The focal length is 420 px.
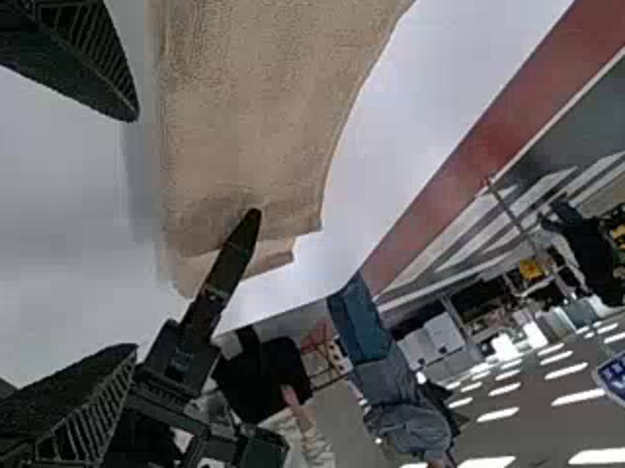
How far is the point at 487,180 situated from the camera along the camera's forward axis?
343.9cm

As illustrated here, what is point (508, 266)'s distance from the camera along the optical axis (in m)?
8.556

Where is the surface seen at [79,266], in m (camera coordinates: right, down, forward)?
(-0.236, 0.033, 0.423)

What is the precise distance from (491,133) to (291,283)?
94.70 inches

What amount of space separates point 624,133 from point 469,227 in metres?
1.706

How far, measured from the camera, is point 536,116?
2.798m

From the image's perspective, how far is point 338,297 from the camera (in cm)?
261.2

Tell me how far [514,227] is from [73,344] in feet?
19.690

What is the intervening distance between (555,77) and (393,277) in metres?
3.147

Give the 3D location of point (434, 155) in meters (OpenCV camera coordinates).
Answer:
(0.156, -0.101, 0.542)

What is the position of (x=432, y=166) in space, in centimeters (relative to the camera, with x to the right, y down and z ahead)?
(16.2, -9.1, 57.1)

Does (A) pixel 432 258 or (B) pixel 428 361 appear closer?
(A) pixel 432 258

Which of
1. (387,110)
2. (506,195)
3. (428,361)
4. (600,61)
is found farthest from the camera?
(428,361)

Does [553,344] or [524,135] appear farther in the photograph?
[553,344]

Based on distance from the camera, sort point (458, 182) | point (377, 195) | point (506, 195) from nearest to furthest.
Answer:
point (377, 195), point (458, 182), point (506, 195)

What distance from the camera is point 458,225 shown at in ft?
14.361

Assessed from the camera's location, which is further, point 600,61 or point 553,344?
point 553,344

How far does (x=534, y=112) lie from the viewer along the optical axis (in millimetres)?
2722

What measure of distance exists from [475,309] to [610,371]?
6585 mm

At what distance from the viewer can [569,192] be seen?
17.854 ft

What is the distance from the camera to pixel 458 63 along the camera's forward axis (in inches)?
15.52

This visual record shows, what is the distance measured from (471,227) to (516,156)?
145.5 cm

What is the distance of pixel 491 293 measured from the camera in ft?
29.815
